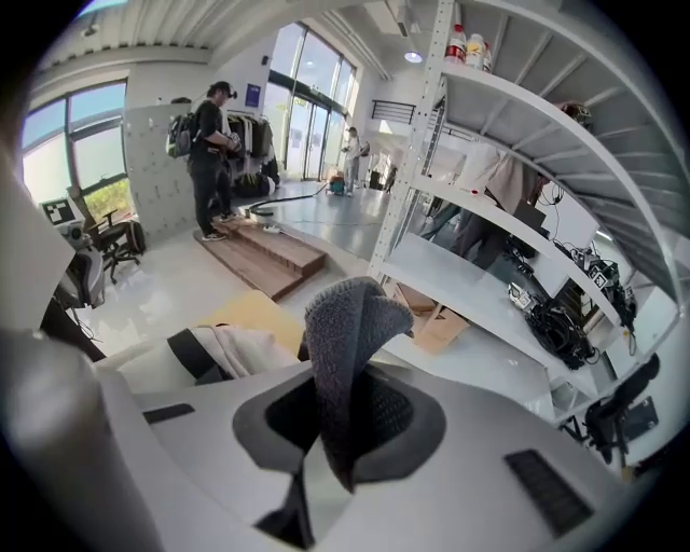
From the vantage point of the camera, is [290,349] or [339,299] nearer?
[339,299]

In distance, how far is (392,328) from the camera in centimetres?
8.5

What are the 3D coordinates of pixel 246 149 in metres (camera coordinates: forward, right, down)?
(2.085, -1.653, -2.223)

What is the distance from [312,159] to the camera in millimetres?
4203

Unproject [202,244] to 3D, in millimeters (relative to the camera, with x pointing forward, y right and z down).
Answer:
(1626, -1755, -444)

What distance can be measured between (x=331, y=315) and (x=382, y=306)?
0.090 ft

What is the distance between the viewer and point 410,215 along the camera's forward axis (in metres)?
1.043

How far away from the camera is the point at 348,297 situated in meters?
0.081

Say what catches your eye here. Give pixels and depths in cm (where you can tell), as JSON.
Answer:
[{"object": "cloth", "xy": [347, 318], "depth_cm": 7.7}, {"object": "backpack", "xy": [221, 350]}]

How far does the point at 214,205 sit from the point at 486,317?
356.8 centimetres

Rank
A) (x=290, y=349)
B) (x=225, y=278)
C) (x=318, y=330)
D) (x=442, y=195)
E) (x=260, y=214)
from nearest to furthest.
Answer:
(x=318, y=330) < (x=290, y=349) < (x=442, y=195) < (x=225, y=278) < (x=260, y=214)

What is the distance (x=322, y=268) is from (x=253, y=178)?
2.389 m

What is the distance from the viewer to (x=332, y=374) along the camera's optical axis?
7.4 cm

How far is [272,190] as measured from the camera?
2.849 metres

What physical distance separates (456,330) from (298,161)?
5.098m

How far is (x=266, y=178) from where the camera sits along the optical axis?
264.0cm

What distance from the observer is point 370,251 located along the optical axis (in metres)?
1.591

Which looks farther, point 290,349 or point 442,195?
point 442,195
